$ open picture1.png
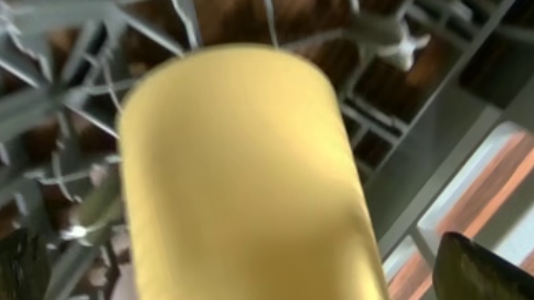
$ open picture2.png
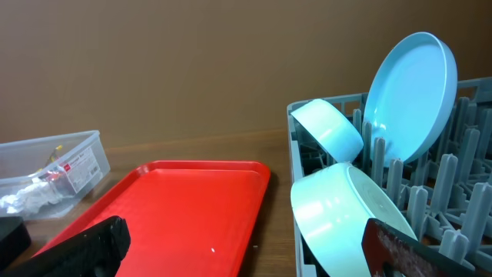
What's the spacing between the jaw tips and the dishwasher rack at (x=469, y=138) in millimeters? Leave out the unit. 343
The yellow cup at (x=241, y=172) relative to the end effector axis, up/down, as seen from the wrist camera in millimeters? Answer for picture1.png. up by 8
